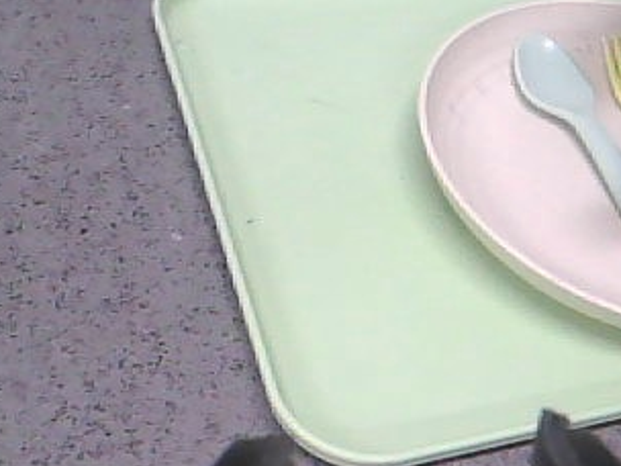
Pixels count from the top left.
Q1. Is it pixel (307, 313) or pixel (342, 460) that's farther from the camera? Reply in plain English.
A1. Pixel (307, 313) is farther.

Q2. Looking at this photo, what's the depth of pixel (530, 389) (centimeters)? Reply in plain English.
A2. Estimated at 34.1 cm.

Q3. How much is the distance from pixel (287, 52) to pixel (168, 166) (centimeters)? Reply in plain English.
A3. Just about 8.9 cm.

Q4. Could you estimate how far pixel (168, 166) is from the camera (centimeters)? Reply in plain English.
A4. It's 40.1 cm away.

Q5. checking depth order, pixel (94, 199) or pixel (287, 52) nearer the camera? Reply in plain English.
A5. Closer: pixel (94, 199)

Q6. What's the z-distance of pixel (387, 58) from the camera (centimeters)? Reply in plain English.
A6. Somewhere near 46.1 cm.

Q7. How far off is pixel (342, 460) from pixel (530, 389) (centimeters)? Reply in plain English.
A7. Estimated: 7.6 cm.

